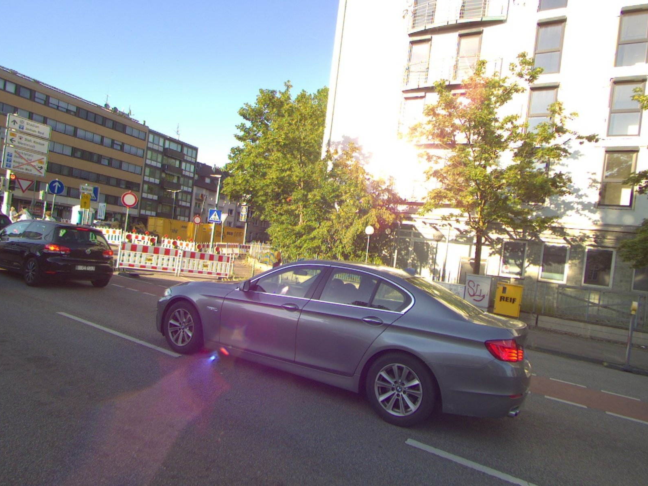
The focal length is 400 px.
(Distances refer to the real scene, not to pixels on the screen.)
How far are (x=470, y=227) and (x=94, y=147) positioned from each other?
6082 centimetres

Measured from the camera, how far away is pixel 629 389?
6938 millimetres

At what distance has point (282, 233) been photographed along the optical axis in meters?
19.3

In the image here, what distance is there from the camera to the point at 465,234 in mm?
19037

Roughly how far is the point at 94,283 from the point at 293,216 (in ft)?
40.1

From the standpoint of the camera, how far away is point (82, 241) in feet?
29.9

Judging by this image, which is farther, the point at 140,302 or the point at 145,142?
the point at 145,142

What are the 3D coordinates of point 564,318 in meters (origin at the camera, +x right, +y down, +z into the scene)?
(7.33, 2.23, 12.33)

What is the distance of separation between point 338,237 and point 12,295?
1173 centimetres

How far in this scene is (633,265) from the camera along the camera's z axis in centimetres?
1341

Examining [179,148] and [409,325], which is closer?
[409,325]

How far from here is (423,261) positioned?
19.9 meters

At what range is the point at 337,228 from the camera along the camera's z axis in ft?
57.5

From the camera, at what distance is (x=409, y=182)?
19832 mm

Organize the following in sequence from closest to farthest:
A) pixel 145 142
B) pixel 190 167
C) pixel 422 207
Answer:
pixel 422 207 < pixel 145 142 < pixel 190 167

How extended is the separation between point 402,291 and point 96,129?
68.2 meters

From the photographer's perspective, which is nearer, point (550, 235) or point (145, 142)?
point (550, 235)

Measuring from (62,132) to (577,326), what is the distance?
6476cm

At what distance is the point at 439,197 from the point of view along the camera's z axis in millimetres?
14344

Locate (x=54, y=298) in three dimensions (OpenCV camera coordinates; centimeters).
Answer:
(-539, 106, 784)

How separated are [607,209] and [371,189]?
1031cm

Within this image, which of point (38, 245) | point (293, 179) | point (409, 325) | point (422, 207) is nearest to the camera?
point (409, 325)

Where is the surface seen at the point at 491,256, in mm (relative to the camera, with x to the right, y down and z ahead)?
(7629, 593, 18433)
